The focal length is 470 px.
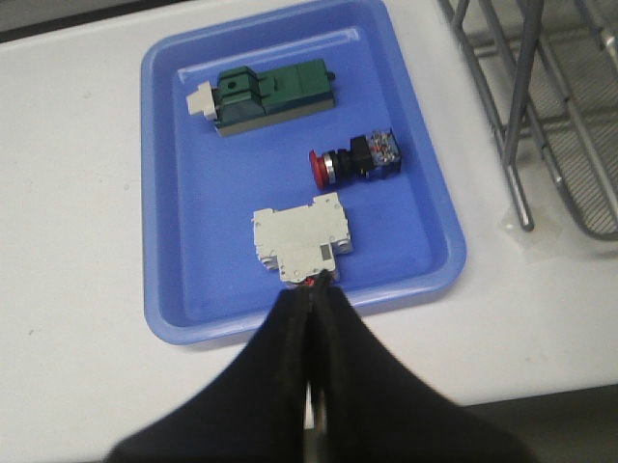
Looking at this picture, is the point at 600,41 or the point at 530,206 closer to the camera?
the point at 600,41

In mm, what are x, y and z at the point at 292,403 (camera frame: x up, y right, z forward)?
(-29, -3, 72)

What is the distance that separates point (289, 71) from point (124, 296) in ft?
0.842

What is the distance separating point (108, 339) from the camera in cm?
41.0

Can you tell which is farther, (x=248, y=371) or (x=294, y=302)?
(x=294, y=302)

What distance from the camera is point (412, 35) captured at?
49.2cm

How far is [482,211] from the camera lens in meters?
0.399

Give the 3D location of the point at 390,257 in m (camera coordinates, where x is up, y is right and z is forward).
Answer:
(-0.039, 0.067, 0.392)

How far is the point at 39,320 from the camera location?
42.9 centimetres

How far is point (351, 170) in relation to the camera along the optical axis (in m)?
0.406

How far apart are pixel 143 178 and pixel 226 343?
6.60 inches

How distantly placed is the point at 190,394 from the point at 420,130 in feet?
0.945

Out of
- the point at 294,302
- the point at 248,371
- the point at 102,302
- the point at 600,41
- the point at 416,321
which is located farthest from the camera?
the point at 102,302

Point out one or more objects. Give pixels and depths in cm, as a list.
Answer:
- white switch (301,236): 37.4 cm
- green block (271,94): 44.6 cm
- blue tray (430,198): 38.4 cm
- button (356,160): 40.3 cm

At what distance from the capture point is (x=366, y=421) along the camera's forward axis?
0.063 meters

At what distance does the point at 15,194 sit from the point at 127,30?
22.6 cm

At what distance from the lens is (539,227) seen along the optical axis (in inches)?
15.22

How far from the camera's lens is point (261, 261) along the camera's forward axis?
0.410m
